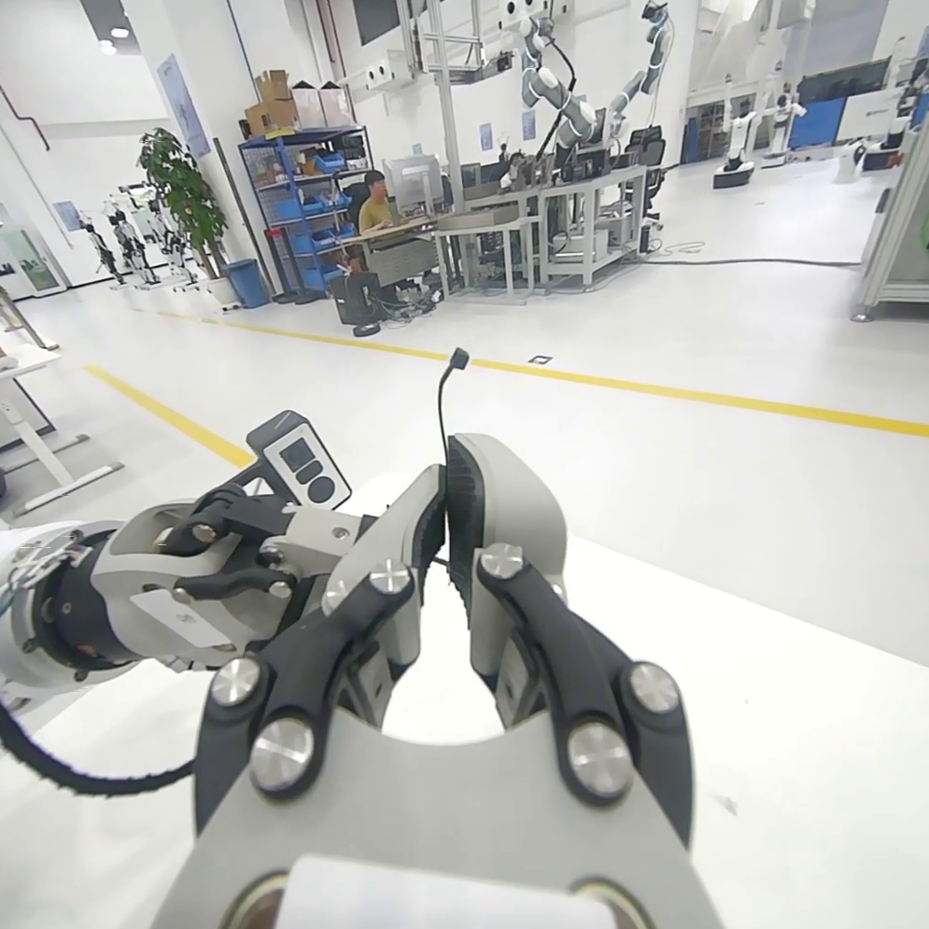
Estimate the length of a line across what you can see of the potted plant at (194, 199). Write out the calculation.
True size ≈ 53.1 cm
Opposite edges: (172, 213), (212, 189)
Size in pixels = √((212 - 172)² + (213 - 189)²) = 47 px
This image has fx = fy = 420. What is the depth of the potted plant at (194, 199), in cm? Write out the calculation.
Depth = focal length × true size / size in pixels = 420 × 53.1 / 47 = 474.5 cm
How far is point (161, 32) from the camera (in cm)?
394.9
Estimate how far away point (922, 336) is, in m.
2.072
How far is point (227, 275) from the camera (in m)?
4.951
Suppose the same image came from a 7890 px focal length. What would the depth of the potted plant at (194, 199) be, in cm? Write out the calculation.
Depth = focal length × true size / size in pixels = 7890 × 53.1 / 47 = 8914.0 cm
